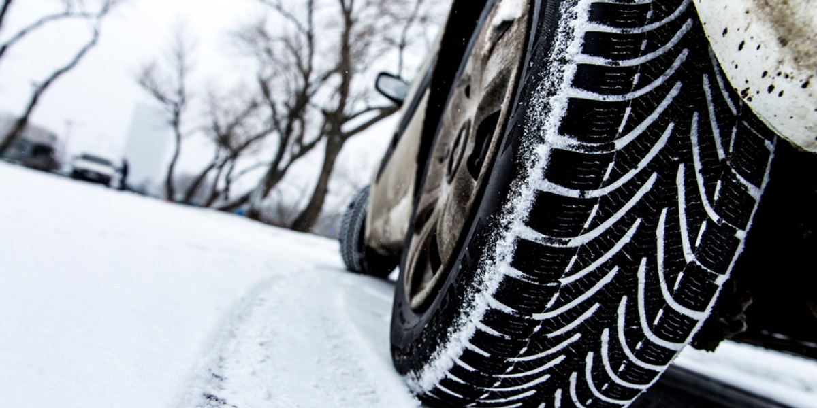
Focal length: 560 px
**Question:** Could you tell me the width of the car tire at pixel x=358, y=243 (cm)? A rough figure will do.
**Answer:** 17 cm

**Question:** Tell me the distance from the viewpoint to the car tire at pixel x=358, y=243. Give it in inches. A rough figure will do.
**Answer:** 152 in

